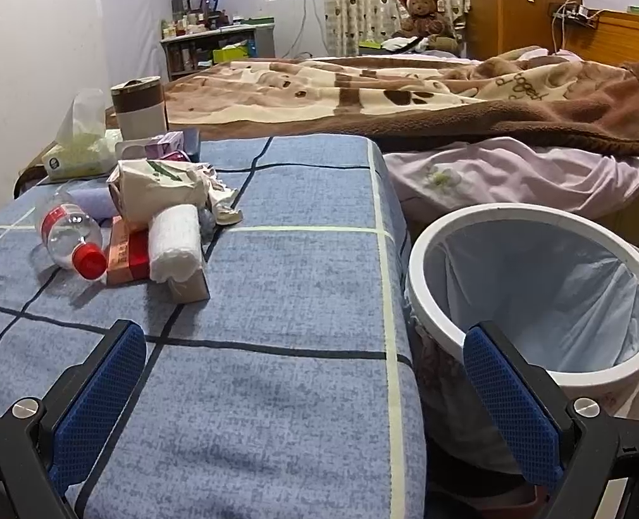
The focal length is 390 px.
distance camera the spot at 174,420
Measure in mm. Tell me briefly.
From the viewpoint of this photo, the spot at 174,420 is 205 millimeters away.
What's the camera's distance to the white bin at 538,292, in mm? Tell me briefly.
The white bin at 538,292 appears at a camera distance of 378 millimeters.
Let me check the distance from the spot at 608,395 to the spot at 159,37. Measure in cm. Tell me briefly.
The distance from the spot at 608,395 to the spot at 159,37 is 284.8 centimeters.
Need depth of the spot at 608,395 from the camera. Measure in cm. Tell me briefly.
The spot at 608,395 lies at roughly 19.4 centimeters from the camera.
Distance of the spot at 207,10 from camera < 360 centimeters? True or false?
True
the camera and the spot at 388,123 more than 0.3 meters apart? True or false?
True
